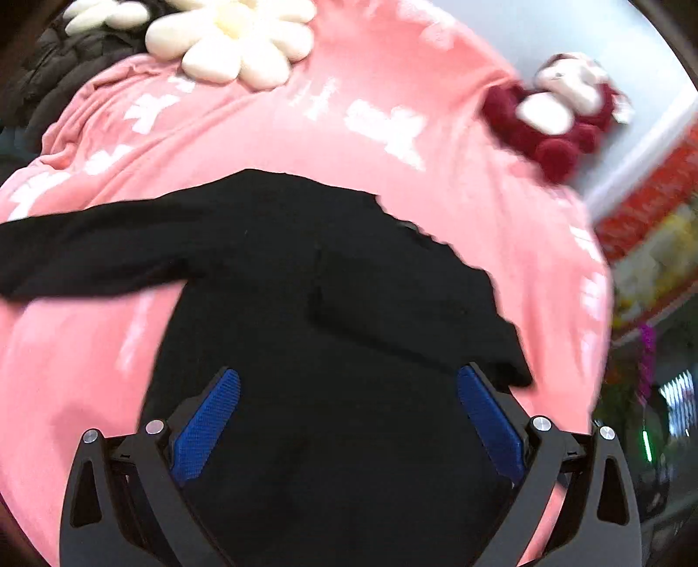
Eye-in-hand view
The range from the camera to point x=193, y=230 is 20 centimetres.
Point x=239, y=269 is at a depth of 20 centimetres.
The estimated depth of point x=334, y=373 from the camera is 20 centimetres.
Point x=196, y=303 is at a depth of 17 centimetres.
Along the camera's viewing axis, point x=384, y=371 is 22 centimetres out.
